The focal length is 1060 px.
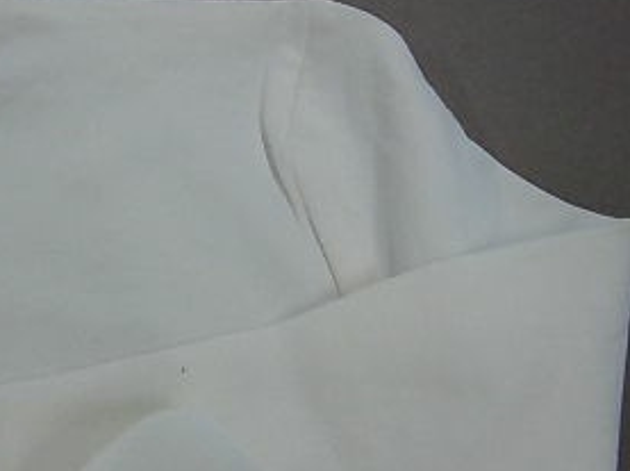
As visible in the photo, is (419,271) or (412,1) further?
(412,1)

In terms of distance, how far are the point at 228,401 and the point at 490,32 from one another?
0.157 meters

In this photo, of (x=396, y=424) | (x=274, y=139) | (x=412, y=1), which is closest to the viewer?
(x=396, y=424)

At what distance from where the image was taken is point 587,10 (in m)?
0.366

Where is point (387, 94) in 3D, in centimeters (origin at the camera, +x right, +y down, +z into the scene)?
(2.3, -4.6, 34.0)

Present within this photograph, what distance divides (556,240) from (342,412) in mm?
77

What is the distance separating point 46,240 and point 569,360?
15.0cm

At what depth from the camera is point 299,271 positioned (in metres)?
0.308

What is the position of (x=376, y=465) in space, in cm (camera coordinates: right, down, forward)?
(1.6, 6.0, 28.2)

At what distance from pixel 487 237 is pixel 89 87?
0.132 meters

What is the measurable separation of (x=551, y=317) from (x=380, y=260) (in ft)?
0.170

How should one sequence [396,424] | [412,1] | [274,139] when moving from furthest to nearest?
[412,1] > [274,139] > [396,424]

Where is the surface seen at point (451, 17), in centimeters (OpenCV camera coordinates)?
(4.6, -7.4, 35.9)

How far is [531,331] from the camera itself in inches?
11.39

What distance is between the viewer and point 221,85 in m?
0.337

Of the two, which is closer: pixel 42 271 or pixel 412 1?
pixel 42 271

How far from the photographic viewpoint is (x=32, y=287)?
0.297 meters

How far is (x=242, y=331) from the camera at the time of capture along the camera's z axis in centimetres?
29.7

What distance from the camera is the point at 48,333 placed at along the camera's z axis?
0.291 metres

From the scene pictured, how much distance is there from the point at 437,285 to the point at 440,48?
0.094m

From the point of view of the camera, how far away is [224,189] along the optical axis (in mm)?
318

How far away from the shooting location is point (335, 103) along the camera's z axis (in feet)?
1.106
